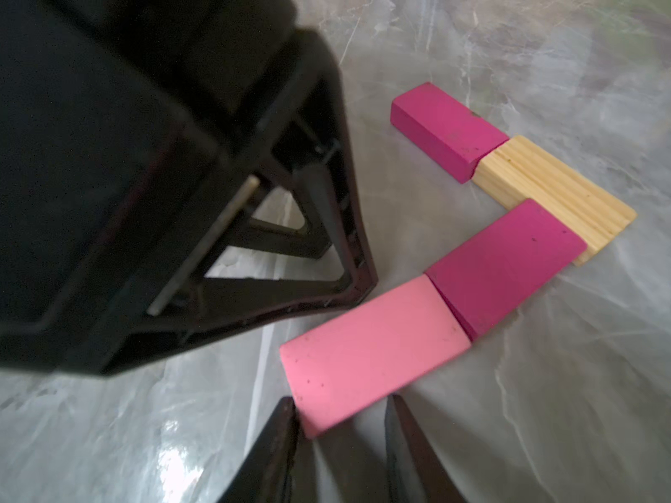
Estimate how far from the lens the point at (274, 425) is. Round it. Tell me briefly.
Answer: 8 centimetres, roughly.
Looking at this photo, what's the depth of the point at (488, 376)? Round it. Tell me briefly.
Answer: 10 centimetres.
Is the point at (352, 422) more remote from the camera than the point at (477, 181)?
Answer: No
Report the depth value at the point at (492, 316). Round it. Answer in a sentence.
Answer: It's about 10 centimetres away.
